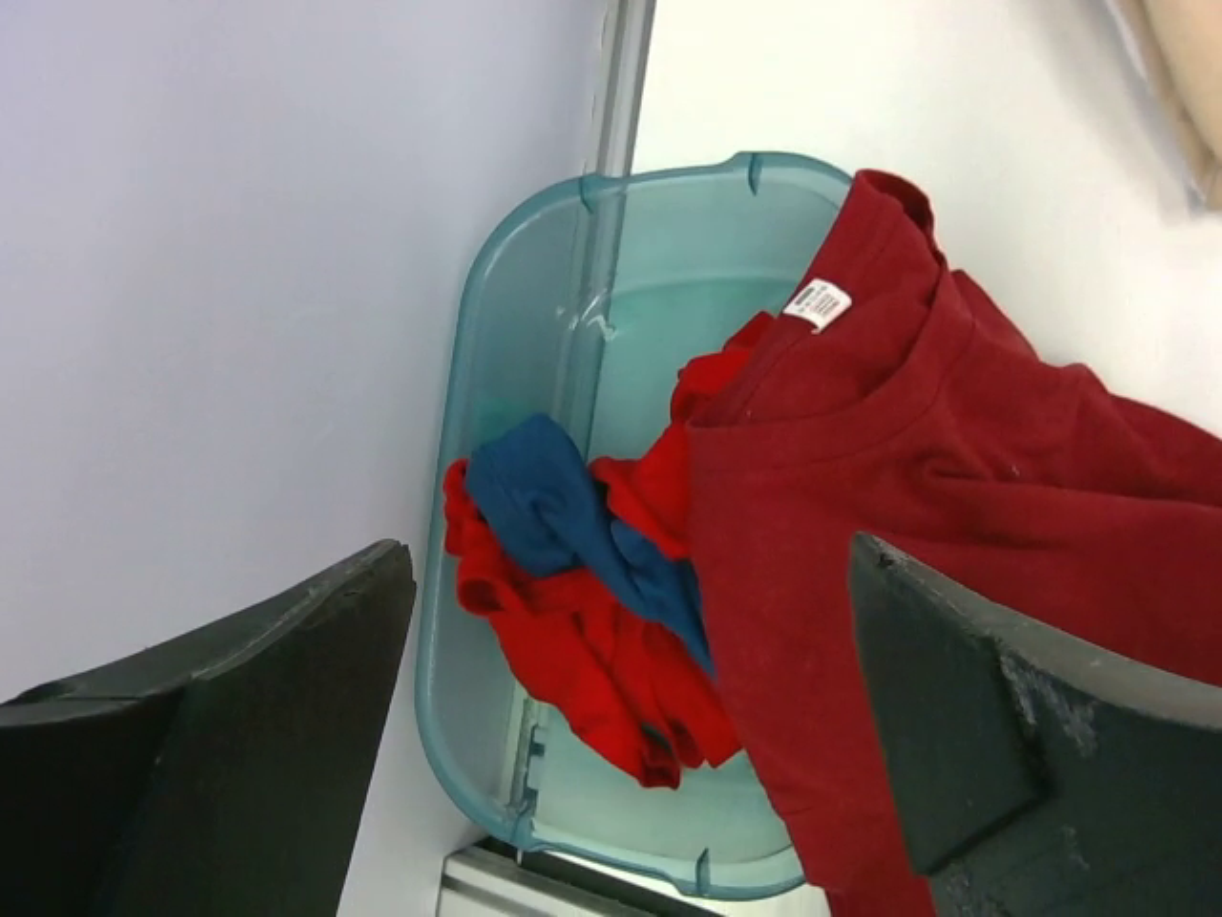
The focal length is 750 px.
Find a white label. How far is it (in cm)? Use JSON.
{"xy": [821, 300], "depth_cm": 32.1}
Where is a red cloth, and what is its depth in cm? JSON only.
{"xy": [631, 692], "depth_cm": 40.3}
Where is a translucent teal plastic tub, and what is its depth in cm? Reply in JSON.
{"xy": [608, 281], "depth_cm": 47.0}
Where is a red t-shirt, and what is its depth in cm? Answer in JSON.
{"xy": [913, 425], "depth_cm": 30.5}
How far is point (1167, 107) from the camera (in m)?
0.351
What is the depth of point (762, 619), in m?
0.320
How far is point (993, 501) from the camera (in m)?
0.308
